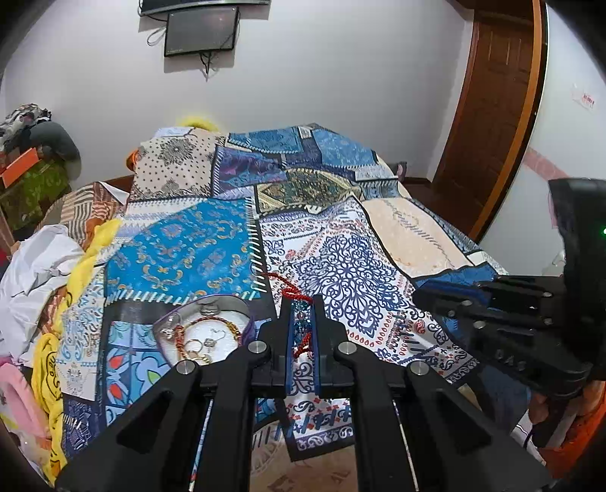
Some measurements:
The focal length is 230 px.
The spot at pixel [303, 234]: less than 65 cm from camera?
yes
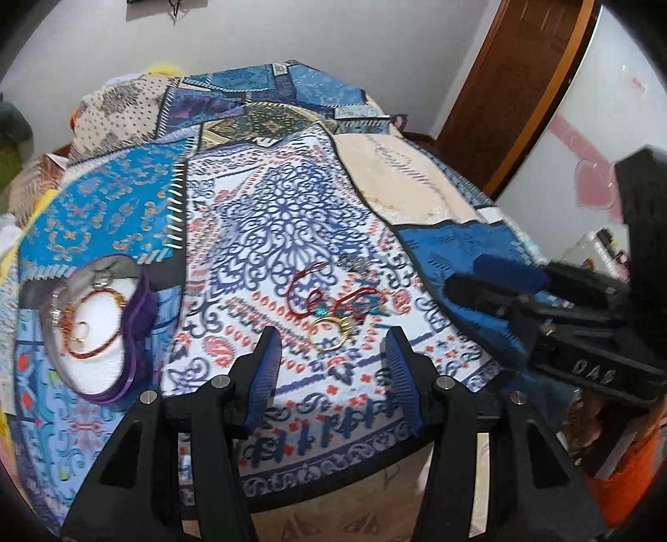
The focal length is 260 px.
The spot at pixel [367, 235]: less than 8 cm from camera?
no
